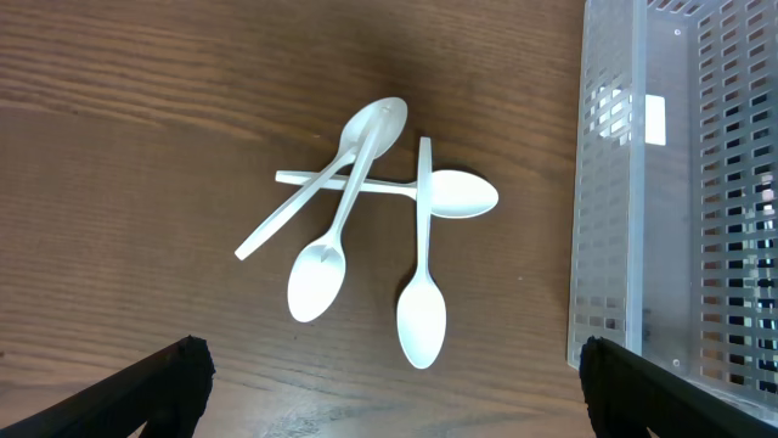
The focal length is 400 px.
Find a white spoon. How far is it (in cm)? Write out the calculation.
Location: (419, 304)
Endpoints: (421, 140), (421, 368)
Size in pixels = 368 - 140 = 228 px
Real size: about 16.8 cm
Distance = focal length * real size / size in pixels = 400 * 16.8 / 228 = 29.5 cm
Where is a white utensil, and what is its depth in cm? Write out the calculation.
Location: (360, 123)
Endpoints: (244, 259), (401, 101)
Size in pixels = sqrt((401 - 244)^2 + (259 - 101)^2) = 223 px
Real size: about 16.7 cm
Distance = focal length * real size / size in pixels = 400 * 16.7 / 223 = 30.0 cm
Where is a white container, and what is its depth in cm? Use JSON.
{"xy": [674, 280], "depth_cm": 31.8}
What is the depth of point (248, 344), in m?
0.280
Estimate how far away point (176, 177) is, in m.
0.293
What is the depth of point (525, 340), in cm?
30.0
